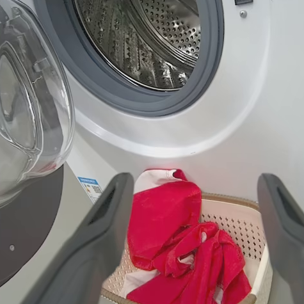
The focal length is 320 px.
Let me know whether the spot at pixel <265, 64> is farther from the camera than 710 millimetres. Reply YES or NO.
NO.
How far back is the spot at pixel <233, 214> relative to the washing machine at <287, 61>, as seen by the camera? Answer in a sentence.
The offset in depth of the spot at pixel <233, 214> relative to the washing machine at <287, 61> is 197 millimetres.
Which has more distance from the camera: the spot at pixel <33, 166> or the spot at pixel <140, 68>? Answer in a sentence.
As for the spot at pixel <140, 68> and the spot at pixel <33, 166>, the farther away is the spot at pixel <140, 68>.
